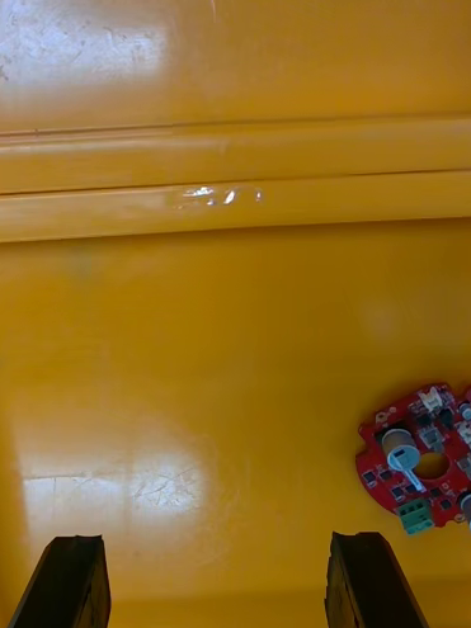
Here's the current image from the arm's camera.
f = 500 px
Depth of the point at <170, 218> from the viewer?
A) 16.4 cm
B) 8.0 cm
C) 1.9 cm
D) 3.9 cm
A) 16.4 cm
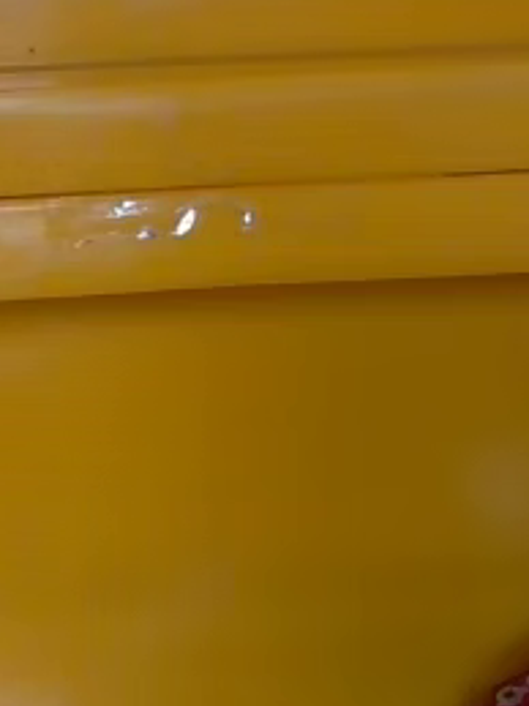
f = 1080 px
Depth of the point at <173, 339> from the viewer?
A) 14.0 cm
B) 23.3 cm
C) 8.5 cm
B) 23.3 cm
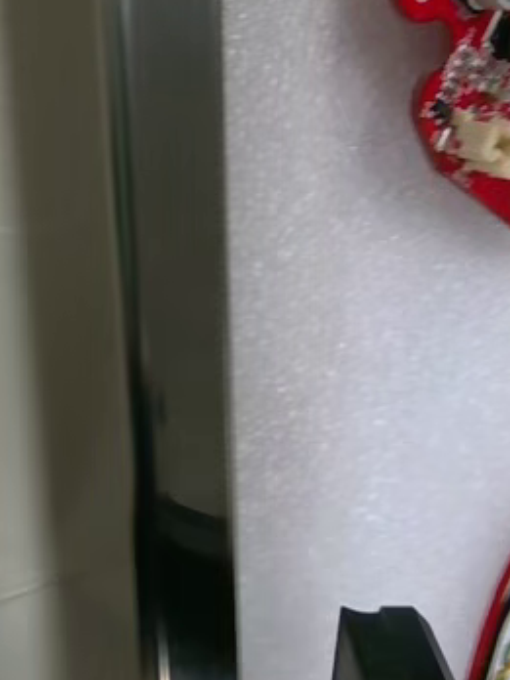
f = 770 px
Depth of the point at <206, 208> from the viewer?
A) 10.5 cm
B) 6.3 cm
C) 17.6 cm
A) 10.5 cm
